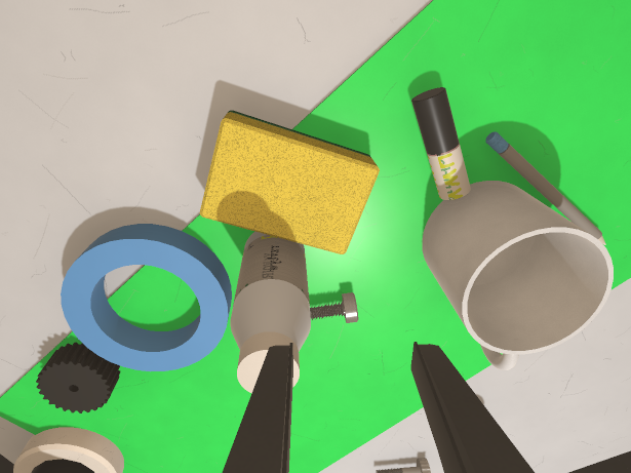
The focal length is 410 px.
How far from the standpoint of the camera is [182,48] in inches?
9.71

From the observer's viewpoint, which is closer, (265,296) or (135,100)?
(265,296)

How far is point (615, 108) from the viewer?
27.7 cm

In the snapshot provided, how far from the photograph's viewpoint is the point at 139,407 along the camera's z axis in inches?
14.45

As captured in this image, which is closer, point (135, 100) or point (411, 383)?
point (135, 100)

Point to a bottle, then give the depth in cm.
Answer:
(270,304), 21.6 cm

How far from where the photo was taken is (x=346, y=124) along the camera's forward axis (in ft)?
0.886

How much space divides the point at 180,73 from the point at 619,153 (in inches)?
11.86

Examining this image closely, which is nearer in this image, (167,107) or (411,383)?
(167,107)

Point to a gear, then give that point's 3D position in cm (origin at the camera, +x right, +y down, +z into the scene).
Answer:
(77, 379), at (-18.5, 11.1, 31.9)

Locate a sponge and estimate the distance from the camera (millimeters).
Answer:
(286, 184), 253 millimeters

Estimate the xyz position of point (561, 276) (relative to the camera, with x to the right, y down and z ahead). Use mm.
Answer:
(167, 27, 281)

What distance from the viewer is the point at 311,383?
36.7 cm

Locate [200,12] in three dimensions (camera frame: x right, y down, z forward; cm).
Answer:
(-6.6, -12.9, 23.9)

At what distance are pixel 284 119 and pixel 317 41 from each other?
5.0 cm

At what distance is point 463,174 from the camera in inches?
10.63

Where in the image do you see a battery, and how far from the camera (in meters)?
(441,143), 0.258 meters

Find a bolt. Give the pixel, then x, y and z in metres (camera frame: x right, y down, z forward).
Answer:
[338,309], at (0.017, 0.056, 0.314)

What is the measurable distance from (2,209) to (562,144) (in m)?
0.388

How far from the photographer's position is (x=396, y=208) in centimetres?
29.8

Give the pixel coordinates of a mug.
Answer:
(522, 277)

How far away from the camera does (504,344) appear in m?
0.264

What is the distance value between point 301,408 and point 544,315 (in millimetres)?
223
